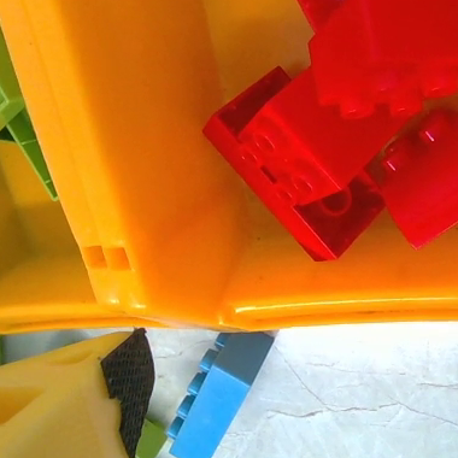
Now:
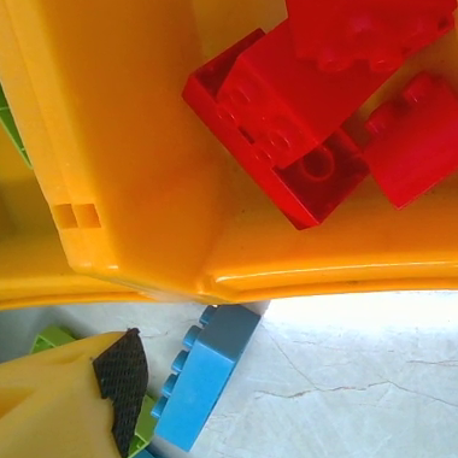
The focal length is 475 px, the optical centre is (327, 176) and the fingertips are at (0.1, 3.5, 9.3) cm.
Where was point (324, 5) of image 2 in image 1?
[350, 60]
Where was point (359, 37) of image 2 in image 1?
[382, 90]
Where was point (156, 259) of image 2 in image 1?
[180, 295]
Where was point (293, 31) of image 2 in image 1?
[316, 80]
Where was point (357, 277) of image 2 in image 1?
[372, 308]
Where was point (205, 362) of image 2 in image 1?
[221, 386]
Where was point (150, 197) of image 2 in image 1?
[173, 233]
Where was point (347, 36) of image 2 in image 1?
[371, 89]
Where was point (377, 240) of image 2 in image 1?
[393, 274]
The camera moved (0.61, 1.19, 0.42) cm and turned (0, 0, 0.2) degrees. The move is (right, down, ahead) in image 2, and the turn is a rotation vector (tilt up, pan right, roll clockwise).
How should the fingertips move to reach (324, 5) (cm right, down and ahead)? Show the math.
In image 1: (350, 60)
Lens distortion: small
Without the rotation = (350, 60) rotated by (0, 0, -0.2) degrees = (350, 60)
Disparity in y = 60 − 5 = 55 px
Pixels from centre = 60 − 176 = -116 px
Depth = (focal length × move down − pixels from centre × move ahead) ÷ disparity = (475 × 1.19 − (-116) × 0.42) ÷ 55 = (565.25 − (-48.72)) ÷ 55 = 613.97 ÷ 55 = 11.2 cm
Right of the camera = (x − centre x) × depth ÷ focal length = (324 − 327) × 11.2 ÷ 475 = -0.1 cm
Down from the camera = (y − centre y) × depth ÷ focal length = (5 − 176) × 11.2 ÷ 475 = -4.0 cm
From the fingertips = (right, down, depth) − fingertips = (-0.1, -4.0, 11.2) − (0.1, 3.5, 9.3) = (-0.2, -7.5, 1.9) cm
Would closing now pinch that exact spot? no
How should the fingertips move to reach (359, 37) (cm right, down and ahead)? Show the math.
In image 1: (382, 90)
Lens distortion: small
Without the rotation = (382, 90) rotated by (0, 0, -0.2) degrees = (382, 90)
Disparity in y = 90 − 37 = 53 px
Pixels from centre = 90 − 176 = -86 px
Depth = (focal length × move down − pixels from centre × move ahead) ÷ disparity = (475 × 1.19 − (-86) × 0.42) ÷ 53 = (565.25 − (-36.12)) ÷ 53 = 601.37 ÷ 53 = 11.3 cm
Right of the camera = (x − centre x) × depth ÷ focal length = (359 − 327) × 11.3 ÷ 475 = 0.8 cm
Down from the camera = (y − centre y) × depth ÷ focal length = (37 − 176) × 11.3 ÷ 475 = -3.3 cm
From the fingertips = (right, down, depth) − fingertips = (0.8, -3.3, 11.3) − (0.1, 3.5, 9.3) = (0.7, -6.8, 2.0) cm
Would closing now pinch that exact spot? no
